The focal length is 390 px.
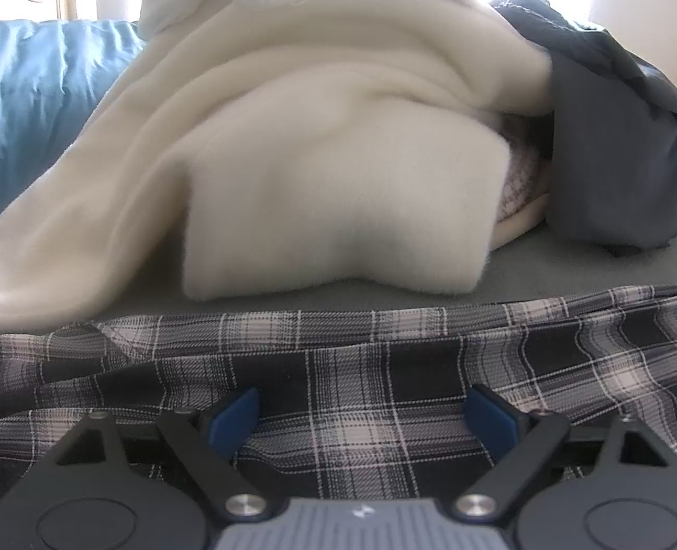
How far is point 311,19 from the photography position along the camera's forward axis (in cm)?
19.6

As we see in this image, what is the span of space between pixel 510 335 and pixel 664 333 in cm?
9.2

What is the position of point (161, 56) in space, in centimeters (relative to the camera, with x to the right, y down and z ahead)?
(-13.6, -16.8, 24.6)

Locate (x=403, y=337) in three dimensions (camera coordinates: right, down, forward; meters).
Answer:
(0.025, 0.024, 0.148)

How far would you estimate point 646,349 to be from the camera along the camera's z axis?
13.9 cm

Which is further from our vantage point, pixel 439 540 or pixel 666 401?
pixel 666 401

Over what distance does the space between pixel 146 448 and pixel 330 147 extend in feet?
0.480

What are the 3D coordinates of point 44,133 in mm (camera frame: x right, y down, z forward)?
(-286, -141, 285)

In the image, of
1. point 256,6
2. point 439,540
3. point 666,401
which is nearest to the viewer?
point 439,540

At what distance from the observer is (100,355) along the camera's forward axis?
0.460 feet

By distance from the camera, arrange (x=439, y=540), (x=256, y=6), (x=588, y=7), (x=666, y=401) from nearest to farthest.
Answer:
(x=439, y=540) → (x=666, y=401) → (x=256, y=6) → (x=588, y=7)

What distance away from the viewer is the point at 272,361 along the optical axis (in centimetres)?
14.2

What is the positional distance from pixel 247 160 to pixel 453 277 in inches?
4.30

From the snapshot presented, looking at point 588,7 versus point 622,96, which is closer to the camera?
point 622,96

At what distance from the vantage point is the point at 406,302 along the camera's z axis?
19.0 cm

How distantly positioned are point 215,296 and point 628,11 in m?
1.746

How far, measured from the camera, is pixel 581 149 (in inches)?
7.46

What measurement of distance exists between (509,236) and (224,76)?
0.195m

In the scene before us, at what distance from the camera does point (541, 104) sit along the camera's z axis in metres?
0.211

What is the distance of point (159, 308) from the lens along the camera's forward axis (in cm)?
19.6

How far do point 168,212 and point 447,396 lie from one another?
0.482 ft

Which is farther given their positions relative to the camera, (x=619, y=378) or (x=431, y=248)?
(x=431, y=248)

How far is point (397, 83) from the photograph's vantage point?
0.204m
